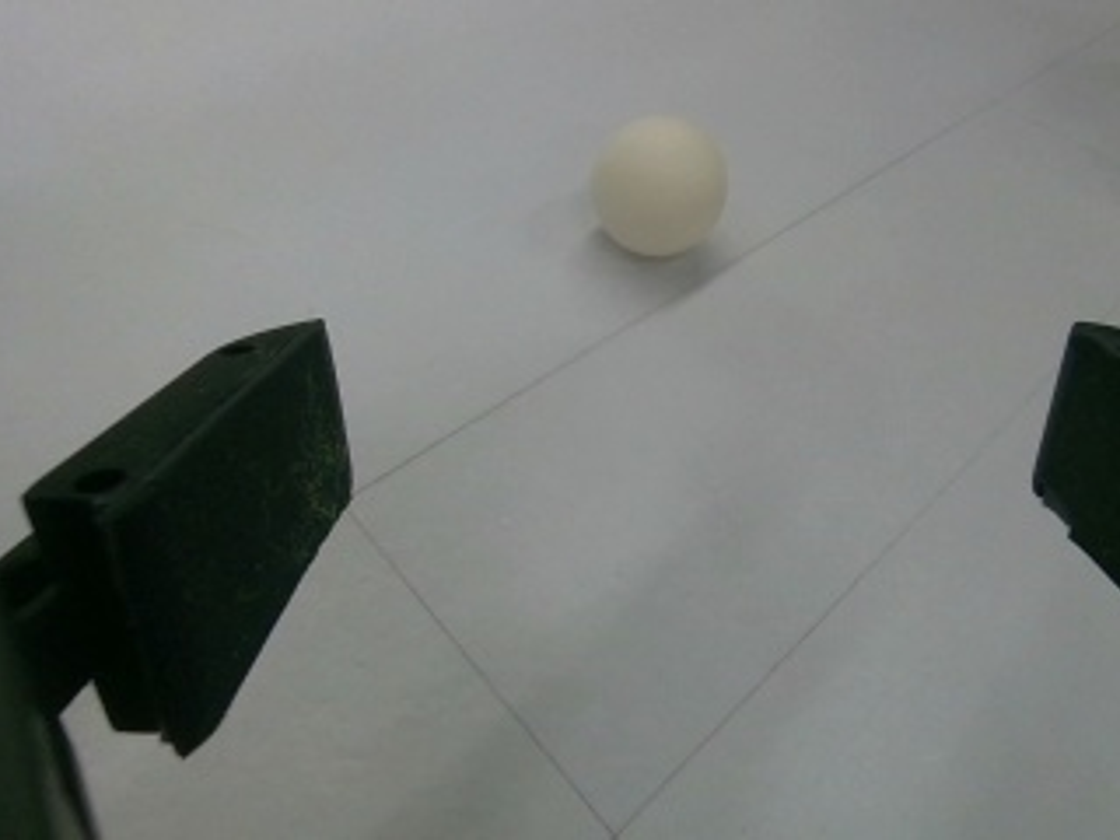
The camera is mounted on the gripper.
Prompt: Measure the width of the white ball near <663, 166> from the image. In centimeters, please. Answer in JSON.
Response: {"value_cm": 3.8}

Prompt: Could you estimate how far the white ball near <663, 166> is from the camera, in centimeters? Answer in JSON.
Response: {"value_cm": 20.9}

